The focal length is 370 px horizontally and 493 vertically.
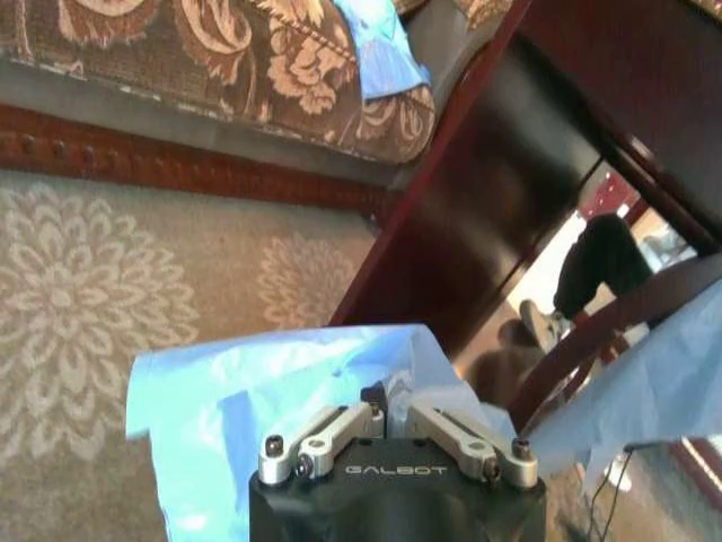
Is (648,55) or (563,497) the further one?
(563,497)

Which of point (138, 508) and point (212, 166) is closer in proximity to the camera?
point (138, 508)

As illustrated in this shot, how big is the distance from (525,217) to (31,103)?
120.2 centimetres

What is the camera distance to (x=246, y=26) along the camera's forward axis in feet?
2.099

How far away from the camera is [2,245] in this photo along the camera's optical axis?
2.003 ft

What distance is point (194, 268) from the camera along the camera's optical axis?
32.43 inches

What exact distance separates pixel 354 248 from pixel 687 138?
3.065 ft

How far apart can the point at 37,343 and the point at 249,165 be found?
0.490m

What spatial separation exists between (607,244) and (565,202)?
294 mm

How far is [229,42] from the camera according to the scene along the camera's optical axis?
0.631 m

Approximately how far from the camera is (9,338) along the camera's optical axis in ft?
1.786

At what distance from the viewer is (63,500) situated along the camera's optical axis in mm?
481

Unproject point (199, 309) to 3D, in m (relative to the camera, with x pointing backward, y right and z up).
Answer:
(-0.770, -0.352, -0.057)

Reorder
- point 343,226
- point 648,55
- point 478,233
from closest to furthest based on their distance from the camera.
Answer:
point 648,55 < point 478,233 < point 343,226

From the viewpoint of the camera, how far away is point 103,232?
0.733 metres

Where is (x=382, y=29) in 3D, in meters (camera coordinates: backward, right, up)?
(-1.087, 0.050, 0.543)

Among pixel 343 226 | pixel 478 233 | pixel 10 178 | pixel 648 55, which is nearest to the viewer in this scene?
pixel 648 55

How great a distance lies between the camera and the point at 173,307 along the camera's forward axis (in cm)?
73.6

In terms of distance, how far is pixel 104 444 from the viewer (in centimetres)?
54.0

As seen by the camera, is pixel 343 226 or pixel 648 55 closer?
pixel 648 55

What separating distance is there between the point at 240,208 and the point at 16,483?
663mm

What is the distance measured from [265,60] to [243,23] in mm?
65

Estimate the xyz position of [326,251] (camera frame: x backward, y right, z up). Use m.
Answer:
(-1.168, -0.125, 0.054)
